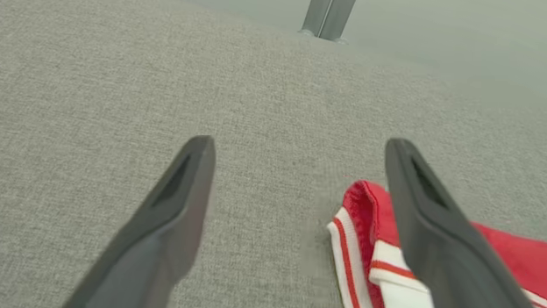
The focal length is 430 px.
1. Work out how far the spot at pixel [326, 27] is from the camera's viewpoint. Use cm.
Close to 73.8 cm.
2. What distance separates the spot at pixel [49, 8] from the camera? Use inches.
It's 13.3 in away.
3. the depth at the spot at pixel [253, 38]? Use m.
The depth is 0.384 m.
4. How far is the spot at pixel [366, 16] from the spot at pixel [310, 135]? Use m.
~0.507 m
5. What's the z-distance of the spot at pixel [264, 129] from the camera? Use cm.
Somewhere near 28.1 cm.
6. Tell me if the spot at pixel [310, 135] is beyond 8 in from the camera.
yes
